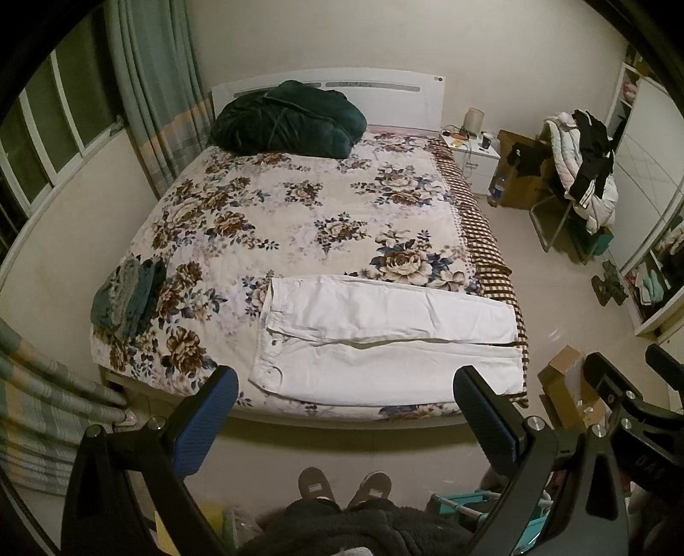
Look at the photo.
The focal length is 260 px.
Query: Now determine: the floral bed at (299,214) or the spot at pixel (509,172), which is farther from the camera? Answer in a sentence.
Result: My answer is the spot at pixel (509,172).
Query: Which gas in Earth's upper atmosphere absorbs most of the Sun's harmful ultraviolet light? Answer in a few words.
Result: Ozone
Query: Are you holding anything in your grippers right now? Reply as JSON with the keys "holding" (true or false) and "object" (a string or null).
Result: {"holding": false, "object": null}
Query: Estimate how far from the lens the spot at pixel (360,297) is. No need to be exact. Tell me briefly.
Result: 103 cm or so.
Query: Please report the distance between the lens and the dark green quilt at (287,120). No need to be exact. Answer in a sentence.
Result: I'd say 159 cm.
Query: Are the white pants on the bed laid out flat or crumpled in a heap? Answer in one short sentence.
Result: The white pants are laid out flat on the bed.
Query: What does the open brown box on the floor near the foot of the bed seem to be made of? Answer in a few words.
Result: Cardboard
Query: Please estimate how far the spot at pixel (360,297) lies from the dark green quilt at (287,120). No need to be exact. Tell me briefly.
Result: Just about 147 cm.
